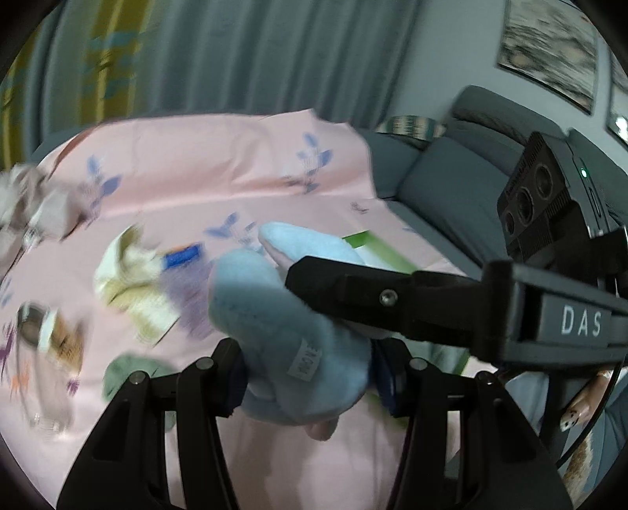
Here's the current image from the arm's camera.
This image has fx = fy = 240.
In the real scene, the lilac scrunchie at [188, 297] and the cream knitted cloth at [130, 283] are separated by 8.9cm, point to point.
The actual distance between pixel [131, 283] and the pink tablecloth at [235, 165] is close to 41.2cm.
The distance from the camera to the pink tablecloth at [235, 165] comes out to 55.8cm.
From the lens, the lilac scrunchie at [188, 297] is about 26.7cm away.
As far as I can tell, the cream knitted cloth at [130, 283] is 24.5cm from the camera.
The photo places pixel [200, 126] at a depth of 48.5cm.
